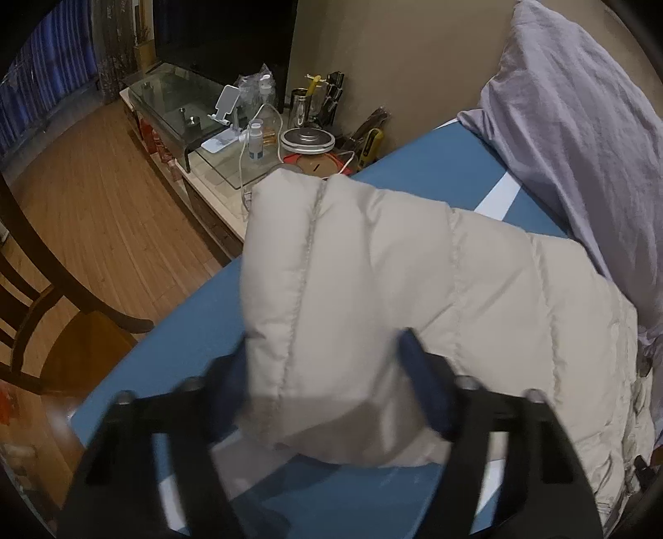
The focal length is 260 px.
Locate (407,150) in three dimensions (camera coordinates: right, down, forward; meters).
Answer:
(0.082, -0.129, 0.242)

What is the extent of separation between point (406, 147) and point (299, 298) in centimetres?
21.9

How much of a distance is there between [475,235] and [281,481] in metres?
0.206

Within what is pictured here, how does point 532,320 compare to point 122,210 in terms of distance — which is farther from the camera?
point 122,210

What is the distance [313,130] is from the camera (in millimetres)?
645

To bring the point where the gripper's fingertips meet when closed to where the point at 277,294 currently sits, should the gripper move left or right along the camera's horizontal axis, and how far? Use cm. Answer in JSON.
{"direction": "left", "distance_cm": 2.3}

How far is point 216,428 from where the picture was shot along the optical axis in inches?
2.56

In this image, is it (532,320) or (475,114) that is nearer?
(532,320)

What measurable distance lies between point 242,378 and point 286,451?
0.055m

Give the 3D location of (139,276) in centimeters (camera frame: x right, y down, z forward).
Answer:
(-85.5, 2.3, 91.4)

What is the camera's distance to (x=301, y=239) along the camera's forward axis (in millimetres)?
122

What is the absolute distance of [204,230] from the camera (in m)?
1.053

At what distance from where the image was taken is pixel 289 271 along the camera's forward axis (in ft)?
0.377

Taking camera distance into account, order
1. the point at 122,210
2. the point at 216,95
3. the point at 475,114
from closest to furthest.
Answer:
1. the point at 475,114
2. the point at 216,95
3. the point at 122,210

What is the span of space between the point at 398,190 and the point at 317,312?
14.7cm

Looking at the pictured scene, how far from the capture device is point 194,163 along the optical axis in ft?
2.282

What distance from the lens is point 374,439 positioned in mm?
96

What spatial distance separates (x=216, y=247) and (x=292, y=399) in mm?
1059

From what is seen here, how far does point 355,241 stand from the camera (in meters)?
0.126

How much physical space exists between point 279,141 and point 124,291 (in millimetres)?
933

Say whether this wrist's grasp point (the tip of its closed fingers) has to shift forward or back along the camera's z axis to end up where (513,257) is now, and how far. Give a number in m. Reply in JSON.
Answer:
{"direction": "forward", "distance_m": 0.037}

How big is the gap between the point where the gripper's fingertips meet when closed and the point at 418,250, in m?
0.073

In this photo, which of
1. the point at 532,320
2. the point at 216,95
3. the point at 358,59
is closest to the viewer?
the point at 532,320

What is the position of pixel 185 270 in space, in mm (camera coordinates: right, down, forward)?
(-613, -6, 964)

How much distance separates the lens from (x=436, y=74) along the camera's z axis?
1.346 ft

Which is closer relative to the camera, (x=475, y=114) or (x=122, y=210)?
(x=475, y=114)

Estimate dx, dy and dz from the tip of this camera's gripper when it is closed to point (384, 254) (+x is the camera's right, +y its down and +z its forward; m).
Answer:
(0.030, -0.044, 0.006)
